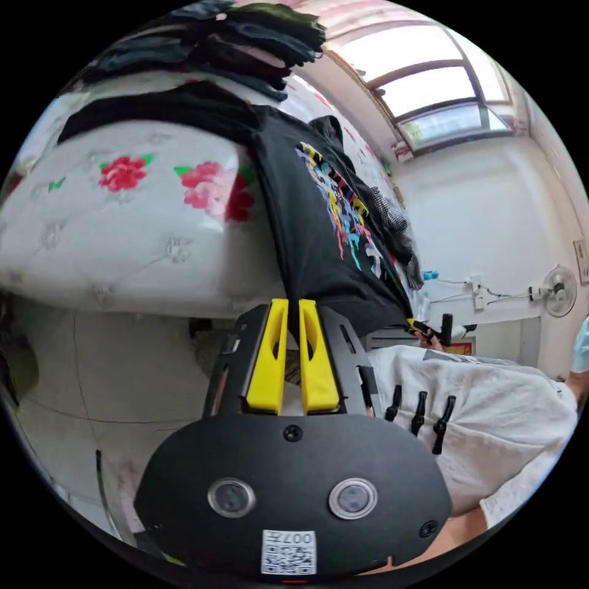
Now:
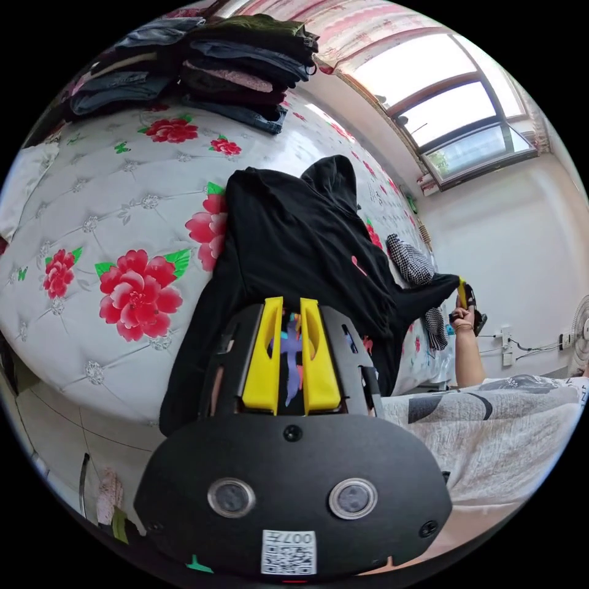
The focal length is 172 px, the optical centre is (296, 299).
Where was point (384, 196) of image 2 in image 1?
[363, 157]
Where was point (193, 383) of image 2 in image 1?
[273, 257]
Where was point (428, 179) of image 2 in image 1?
[402, 146]
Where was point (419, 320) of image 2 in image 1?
[398, 263]
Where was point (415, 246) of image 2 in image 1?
[392, 200]
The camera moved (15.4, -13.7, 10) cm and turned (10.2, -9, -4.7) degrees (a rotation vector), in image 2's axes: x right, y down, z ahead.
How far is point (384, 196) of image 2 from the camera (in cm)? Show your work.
Match in image 1: (363, 157)
Lens distortion: too large to triangulate
Depth by eye ≈ 98.2 cm
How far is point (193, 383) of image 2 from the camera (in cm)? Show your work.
Match in image 1: (273, 257)
Lens distortion: too large to triangulate
Depth by eye ≈ 19.9 cm
